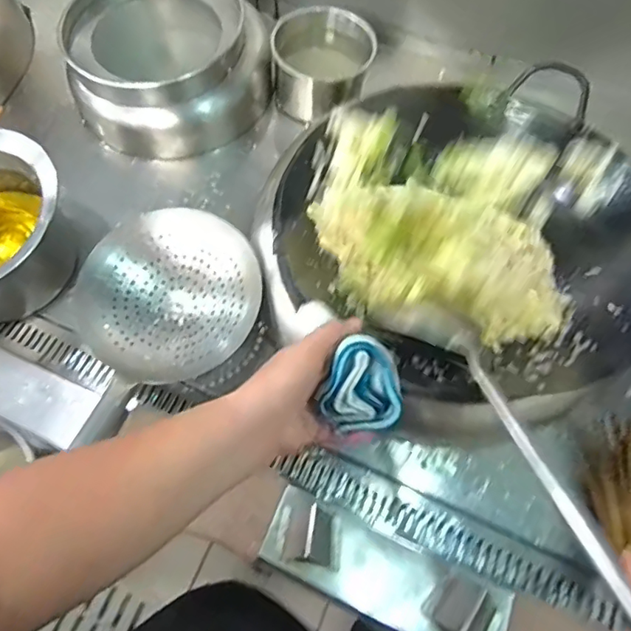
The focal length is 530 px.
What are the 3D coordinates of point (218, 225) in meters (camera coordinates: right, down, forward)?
(-0.144, -0.132, 0.754)

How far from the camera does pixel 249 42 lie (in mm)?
854

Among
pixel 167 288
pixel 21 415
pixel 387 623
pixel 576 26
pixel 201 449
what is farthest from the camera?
pixel 576 26

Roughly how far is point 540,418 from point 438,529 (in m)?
0.187

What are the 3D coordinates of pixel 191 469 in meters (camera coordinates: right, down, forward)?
(-0.094, 0.113, 0.399)

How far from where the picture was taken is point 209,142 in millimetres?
896

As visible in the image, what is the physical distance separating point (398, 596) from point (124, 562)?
340 millimetres

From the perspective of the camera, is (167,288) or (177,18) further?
(177,18)

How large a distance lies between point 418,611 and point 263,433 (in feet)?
1.006

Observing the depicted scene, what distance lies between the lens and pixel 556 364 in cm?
58.8

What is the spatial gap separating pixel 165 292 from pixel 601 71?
785mm

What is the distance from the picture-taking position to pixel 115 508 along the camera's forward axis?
1.208 ft

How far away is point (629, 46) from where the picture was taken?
33.40 inches

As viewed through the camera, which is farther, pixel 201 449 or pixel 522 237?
pixel 522 237

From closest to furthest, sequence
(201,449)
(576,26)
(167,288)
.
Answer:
(201,449) → (167,288) → (576,26)

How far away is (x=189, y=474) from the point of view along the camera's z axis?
1.304ft

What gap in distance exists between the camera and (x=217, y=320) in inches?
29.30

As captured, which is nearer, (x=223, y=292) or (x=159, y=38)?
(x=223, y=292)

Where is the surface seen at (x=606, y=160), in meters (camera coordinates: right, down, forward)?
(0.246, -0.134, 0.470)

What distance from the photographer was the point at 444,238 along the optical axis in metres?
0.522

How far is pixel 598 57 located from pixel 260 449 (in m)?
0.845

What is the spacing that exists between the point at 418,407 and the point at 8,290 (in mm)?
608

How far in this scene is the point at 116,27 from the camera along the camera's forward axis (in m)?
0.901
